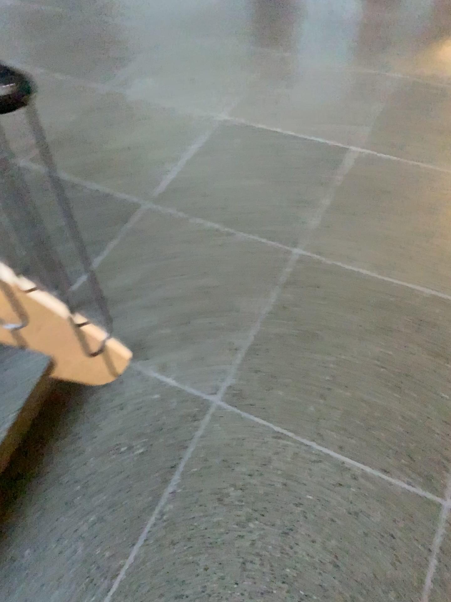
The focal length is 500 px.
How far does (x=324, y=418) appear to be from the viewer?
1.47 metres

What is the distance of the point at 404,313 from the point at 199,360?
707 millimetres

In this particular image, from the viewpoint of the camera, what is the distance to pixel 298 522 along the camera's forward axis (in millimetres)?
1297

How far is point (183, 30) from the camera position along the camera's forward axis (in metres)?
3.09

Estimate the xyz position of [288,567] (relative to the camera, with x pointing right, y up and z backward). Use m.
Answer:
(0.16, -0.67, -1.23)

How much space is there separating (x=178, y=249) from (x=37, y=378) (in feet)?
2.40

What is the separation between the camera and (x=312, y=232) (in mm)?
1956

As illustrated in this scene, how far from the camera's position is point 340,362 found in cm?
159

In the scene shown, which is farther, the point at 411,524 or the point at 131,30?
the point at 131,30

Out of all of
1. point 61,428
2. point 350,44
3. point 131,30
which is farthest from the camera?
point 131,30

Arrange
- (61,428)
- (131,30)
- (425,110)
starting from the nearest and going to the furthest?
1. (61,428)
2. (425,110)
3. (131,30)

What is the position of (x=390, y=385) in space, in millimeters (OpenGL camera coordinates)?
(503, -276, -1530)

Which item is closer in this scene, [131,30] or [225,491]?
[225,491]

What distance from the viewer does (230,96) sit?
2605 mm

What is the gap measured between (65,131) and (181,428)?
65.9 inches

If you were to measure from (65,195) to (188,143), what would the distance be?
62cm

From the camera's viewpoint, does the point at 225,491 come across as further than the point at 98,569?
Yes

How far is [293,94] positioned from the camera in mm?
2594

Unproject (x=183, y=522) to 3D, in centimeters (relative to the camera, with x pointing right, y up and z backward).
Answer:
(-11, -59, -131)

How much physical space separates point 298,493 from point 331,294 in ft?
2.31

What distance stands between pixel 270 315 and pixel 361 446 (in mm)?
523

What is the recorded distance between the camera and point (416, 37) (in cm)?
290

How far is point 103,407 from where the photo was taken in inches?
59.8
